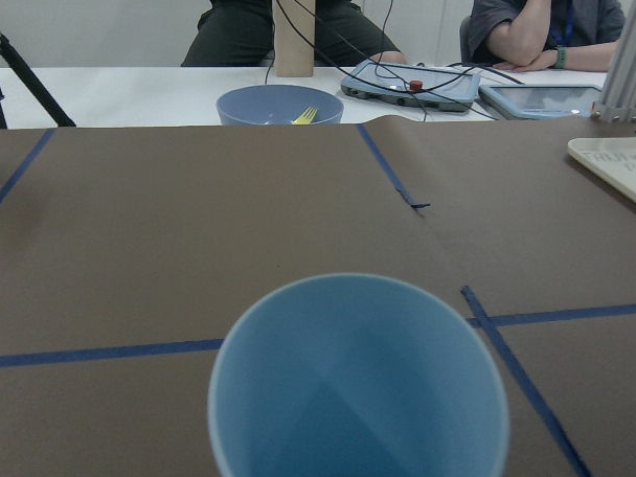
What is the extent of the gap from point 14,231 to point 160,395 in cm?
24.0

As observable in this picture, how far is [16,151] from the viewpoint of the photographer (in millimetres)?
558

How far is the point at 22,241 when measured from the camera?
41.4 cm

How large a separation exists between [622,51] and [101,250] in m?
0.704

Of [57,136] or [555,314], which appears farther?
[57,136]

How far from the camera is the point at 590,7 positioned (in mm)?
1432

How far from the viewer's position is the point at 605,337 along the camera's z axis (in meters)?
0.347

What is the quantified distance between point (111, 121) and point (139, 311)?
0.670m

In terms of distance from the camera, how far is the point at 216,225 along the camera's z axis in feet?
1.465

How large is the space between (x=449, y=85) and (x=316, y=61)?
0.412 metres

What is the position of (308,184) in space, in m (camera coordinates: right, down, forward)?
(-0.011, -0.058, 0.520)

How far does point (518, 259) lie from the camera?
0.422 meters

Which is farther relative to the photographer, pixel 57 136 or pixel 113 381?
pixel 57 136

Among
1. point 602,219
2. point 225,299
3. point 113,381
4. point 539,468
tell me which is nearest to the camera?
point 539,468

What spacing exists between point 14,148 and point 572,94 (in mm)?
1084

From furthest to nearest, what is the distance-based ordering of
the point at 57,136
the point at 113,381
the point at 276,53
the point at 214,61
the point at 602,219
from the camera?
1. the point at 214,61
2. the point at 276,53
3. the point at 57,136
4. the point at 602,219
5. the point at 113,381

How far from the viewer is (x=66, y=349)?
31.7 cm

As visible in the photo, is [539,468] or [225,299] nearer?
[539,468]

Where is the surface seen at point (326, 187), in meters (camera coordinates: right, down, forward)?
(0.009, -0.054, 0.515)

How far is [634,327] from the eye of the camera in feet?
1.169

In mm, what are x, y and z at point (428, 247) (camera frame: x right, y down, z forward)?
(98, 8, 433)

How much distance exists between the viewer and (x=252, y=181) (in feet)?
1.711

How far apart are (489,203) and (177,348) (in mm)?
342
